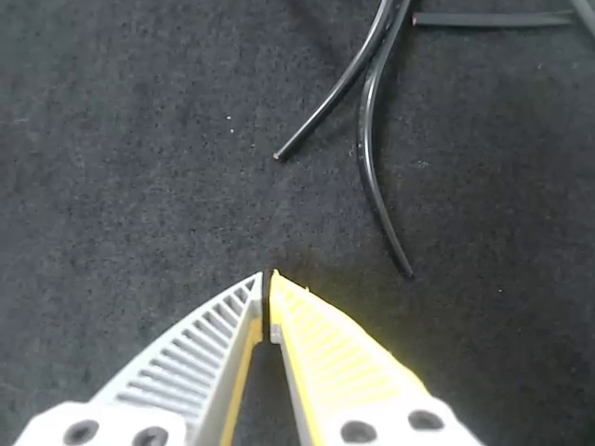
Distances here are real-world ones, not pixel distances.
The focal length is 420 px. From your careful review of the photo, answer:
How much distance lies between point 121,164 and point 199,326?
64 mm

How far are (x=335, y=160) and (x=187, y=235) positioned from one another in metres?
0.054

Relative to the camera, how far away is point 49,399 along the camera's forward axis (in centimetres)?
12.9

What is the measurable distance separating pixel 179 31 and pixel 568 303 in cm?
15.5

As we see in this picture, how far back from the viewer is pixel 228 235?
13.5 centimetres

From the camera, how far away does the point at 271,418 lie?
0.131 metres

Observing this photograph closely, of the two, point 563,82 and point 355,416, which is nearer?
point 355,416

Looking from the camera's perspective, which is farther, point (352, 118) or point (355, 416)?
point (352, 118)

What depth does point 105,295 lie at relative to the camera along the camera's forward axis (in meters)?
0.133

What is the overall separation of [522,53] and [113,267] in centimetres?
15.2

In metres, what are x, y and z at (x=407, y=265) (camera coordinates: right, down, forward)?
(0.038, 0.015, 0.135)

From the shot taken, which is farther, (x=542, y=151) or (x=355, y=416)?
(x=542, y=151)

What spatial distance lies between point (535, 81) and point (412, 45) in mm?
43

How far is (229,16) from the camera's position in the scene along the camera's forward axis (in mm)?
142

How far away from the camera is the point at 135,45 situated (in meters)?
0.140

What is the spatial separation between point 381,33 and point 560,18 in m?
0.063

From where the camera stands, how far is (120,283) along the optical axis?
13.3 centimetres

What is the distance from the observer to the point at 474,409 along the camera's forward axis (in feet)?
0.435

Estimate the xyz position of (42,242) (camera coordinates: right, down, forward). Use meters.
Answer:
(-0.077, 0.008, 0.134)

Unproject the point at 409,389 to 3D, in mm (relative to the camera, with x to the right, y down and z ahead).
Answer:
(23, 32, 80)

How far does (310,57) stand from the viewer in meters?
0.141
